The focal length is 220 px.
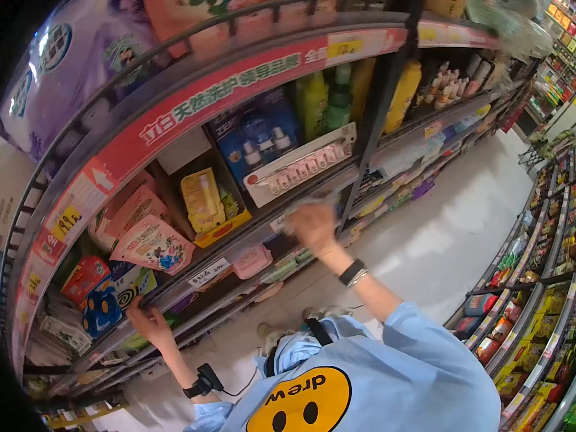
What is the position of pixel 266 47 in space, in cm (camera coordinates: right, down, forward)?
(-2.1, -12.5, 12.9)

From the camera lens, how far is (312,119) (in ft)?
1.231

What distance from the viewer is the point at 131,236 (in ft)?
0.912

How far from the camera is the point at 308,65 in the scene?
16.2 centimetres

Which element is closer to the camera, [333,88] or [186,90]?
[186,90]

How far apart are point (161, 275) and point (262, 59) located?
16.23 inches

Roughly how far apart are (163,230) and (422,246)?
1.612 m

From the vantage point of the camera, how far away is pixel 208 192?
40.0 centimetres

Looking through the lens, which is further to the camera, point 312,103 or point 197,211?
point 197,211

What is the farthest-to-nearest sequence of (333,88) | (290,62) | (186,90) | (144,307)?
(144,307), (333,88), (290,62), (186,90)

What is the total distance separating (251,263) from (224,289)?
7.15 inches

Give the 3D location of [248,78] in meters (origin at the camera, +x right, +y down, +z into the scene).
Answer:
(-0.033, -0.106, 0.146)

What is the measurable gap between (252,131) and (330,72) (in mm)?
170

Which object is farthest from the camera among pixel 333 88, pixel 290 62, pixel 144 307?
pixel 144 307

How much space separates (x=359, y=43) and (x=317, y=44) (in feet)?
0.161

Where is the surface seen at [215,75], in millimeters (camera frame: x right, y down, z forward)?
(-55, -99, 129)

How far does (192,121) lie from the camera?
0.493ft

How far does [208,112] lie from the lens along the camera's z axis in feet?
0.501

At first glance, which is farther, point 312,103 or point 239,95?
point 312,103

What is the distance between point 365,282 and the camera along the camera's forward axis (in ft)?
1.357

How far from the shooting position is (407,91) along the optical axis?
0.348 m

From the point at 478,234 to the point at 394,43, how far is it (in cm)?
186.2

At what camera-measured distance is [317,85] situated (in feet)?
1.003
